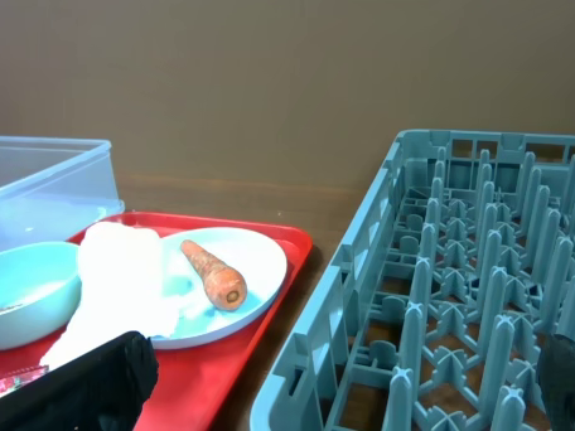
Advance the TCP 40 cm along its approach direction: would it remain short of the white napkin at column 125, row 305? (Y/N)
N

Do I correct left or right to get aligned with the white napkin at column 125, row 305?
Left, as far as I can tell.

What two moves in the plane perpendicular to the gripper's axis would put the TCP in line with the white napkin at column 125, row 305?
You'd move 18.1 cm to the left and 14.4 cm down.

